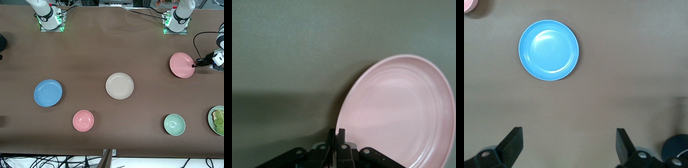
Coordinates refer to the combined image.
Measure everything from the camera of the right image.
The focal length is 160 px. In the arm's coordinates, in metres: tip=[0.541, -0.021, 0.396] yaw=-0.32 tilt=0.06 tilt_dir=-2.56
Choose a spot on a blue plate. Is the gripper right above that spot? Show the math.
Blue plate: at (549, 50)
Where the gripper would land: (581, 72)
Offset right in the picture ≈ -0.109 m
Offset up in the picture ≈ 0.078 m
Picture right, in the arm's axes = (cos(yaw), sin(yaw)) = (cos(-0.32), sin(-0.32)) = (0.949, -0.315)
Picture up, in the arm's axes = (-sin(yaw), cos(yaw)) = (0.315, 0.949)
Move = offset right × picture right + offset up × picture up = -0.109 × (0.949, -0.315) + 0.078 × (0.315, 0.949) = (-0.079, 0.108) m
Target = tip + move = (0.541, -0.021) + (-0.079, 0.108) = (0.462, 0.087) m
Distance to move = √((-0.079)² + 0.108²) = 0.134 m
Lined up (within 0.02 m)? 0.134 ≥ 0.02, so no
